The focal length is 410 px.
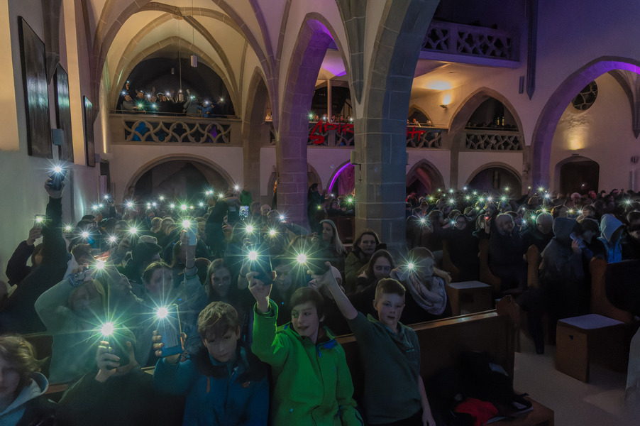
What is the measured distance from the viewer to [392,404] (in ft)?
7.98

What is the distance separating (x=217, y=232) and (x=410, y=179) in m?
13.8

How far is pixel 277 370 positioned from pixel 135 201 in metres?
13.8

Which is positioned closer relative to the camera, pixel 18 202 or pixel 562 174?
pixel 18 202

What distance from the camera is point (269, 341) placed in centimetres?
207

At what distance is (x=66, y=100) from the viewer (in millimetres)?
6562

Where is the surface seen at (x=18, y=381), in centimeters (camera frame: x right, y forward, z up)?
(-121, 167, -68)

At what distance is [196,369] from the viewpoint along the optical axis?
2.01m

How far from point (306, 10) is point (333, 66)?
5987 mm

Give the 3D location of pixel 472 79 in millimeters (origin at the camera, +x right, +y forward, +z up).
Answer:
(5500, 14852, 4811)

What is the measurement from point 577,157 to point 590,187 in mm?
1189

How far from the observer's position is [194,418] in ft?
6.63

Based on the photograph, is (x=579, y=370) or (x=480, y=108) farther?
(x=480, y=108)

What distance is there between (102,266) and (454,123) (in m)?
15.4

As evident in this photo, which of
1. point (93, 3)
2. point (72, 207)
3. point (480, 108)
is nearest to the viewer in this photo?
point (72, 207)

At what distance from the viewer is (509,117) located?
61.2ft

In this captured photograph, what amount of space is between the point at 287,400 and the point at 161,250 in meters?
2.89

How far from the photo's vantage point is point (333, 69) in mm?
14375

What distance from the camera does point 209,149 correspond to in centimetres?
1407

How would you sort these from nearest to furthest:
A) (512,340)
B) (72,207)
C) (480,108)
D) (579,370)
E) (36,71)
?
(512,340) < (579,370) < (36,71) < (72,207) < (480,108)

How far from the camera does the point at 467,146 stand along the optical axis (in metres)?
16.2

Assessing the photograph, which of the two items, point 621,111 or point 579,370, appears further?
point 621,111

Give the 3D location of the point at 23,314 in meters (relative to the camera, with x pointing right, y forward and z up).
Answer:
(-2.13, 2.96, -0.73)
